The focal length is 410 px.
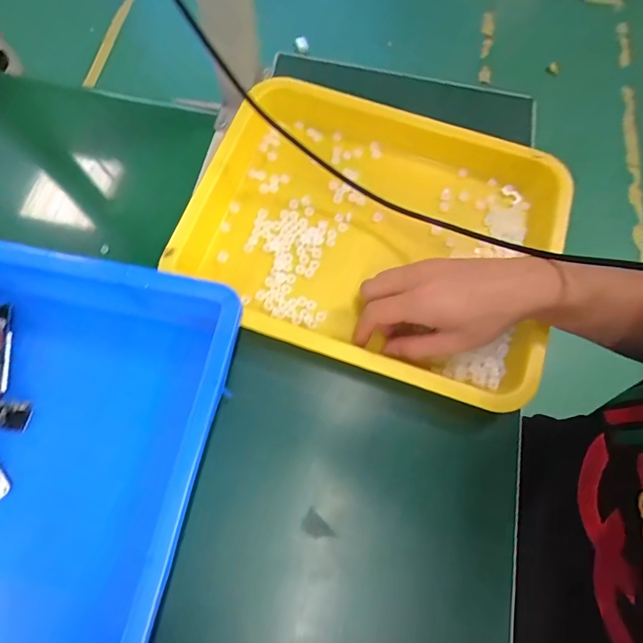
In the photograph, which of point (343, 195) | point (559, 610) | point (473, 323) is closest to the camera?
point (473, 323)

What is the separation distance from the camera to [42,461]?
1.105 feet

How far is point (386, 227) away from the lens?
402mm

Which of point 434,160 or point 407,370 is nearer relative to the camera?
point 407,370

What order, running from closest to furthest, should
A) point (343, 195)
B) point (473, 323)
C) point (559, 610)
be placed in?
point (473, 323) < point (343, 195) < point (559, 610)

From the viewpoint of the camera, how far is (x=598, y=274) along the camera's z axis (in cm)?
30.7

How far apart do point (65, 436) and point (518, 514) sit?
495mm

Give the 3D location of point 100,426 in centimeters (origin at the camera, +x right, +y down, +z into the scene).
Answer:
(-18.7, 8.8, 35.1)

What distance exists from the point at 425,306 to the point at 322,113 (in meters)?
0.243

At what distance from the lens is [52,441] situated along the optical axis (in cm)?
34.2

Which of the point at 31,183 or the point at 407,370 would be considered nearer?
the point at 407,370

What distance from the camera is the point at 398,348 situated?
0.340 m

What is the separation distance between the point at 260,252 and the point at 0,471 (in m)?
0.273

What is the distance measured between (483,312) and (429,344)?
0.156ft

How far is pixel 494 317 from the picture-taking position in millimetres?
305

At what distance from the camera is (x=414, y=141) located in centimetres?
41.9

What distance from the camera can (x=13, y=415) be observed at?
0.334 meters

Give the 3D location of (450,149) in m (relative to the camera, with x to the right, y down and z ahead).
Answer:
(0.130, -0.174, 0.417)

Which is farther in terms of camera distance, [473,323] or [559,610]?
[559,610]

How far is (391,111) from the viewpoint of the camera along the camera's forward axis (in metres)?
0.411

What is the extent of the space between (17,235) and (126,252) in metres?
0.141

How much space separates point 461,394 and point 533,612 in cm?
31.8

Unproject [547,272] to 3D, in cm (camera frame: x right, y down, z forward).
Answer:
(17.0, -3.7, 31.2)
